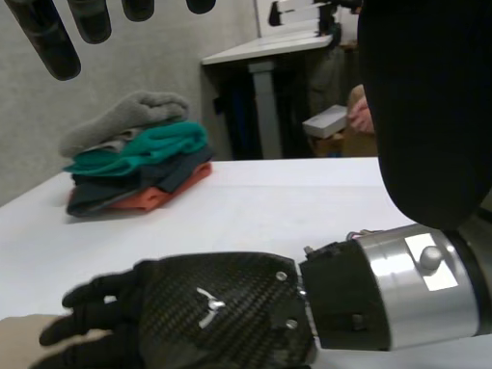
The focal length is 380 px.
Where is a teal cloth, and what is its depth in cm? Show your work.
Pixel: (157, 144)
Endpoints: (73, 173), (204, 129)
Apparent size = √((204 − 73)² + (173 − 129)²) = 138 px
True size ≈ 24.6 cm
Depth = focal length × true size ÷ apparent size = 380 × 24.6 ÷ 138 = 67.7 cm
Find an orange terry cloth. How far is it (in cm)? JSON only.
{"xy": [150, 198], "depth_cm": 63.7}
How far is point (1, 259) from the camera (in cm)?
58.5
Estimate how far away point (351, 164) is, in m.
0.678
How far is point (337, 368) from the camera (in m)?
0.309
